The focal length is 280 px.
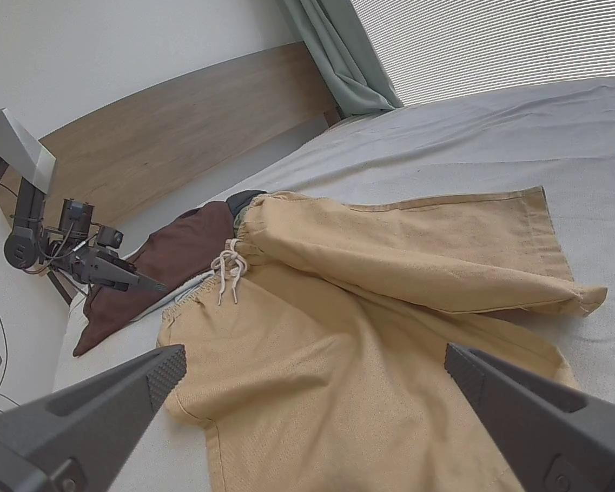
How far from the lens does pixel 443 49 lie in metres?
0.886

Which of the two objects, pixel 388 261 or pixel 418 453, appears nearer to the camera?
pixel 418 453

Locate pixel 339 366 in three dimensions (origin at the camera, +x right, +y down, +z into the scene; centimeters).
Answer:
(2.6, 9.9, 22.3)

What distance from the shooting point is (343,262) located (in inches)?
9.87

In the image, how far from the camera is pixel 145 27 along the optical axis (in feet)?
2.654

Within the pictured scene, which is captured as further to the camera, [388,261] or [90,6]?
[90,6]

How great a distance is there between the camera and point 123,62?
79.5 cm

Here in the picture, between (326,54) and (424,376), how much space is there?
1338mm

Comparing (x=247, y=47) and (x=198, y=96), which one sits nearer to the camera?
(x=198, y=96)

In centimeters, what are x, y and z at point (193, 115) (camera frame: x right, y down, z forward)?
(-44.1, -48.7, 95.6)

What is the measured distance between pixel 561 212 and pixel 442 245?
14.3 cm

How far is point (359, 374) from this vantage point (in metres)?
0.198

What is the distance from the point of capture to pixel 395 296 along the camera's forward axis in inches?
8.66

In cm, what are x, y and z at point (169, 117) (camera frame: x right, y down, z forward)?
(-51.7, -46.1, 90.4)

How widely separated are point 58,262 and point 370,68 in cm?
128.4

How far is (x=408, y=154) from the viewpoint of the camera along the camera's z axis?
557 millimetres

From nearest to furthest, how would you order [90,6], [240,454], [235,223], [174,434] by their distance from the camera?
[240,454]
[174,434]
[235,223]
[90,6]

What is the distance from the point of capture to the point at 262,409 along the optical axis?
220 millimetres

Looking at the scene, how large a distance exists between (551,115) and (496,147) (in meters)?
0.200

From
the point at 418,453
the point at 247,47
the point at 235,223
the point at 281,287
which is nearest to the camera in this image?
the point at 418,453

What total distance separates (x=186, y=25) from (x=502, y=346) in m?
1.395

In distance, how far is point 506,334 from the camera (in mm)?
164

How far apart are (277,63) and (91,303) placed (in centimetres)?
119.4
